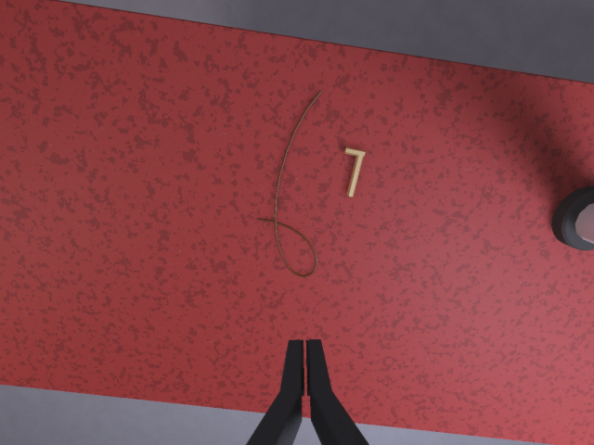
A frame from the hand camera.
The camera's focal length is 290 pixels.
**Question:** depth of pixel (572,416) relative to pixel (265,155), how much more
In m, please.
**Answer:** 0.138 m.

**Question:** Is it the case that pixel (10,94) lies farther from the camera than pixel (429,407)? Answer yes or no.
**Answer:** No.

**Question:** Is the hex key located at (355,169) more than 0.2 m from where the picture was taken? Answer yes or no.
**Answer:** Yes.

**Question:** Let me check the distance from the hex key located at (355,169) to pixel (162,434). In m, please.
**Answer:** 1.742 m.

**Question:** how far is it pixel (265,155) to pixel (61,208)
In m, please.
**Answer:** 0.304 m.

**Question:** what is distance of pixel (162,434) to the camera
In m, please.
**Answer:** 1.479 m.

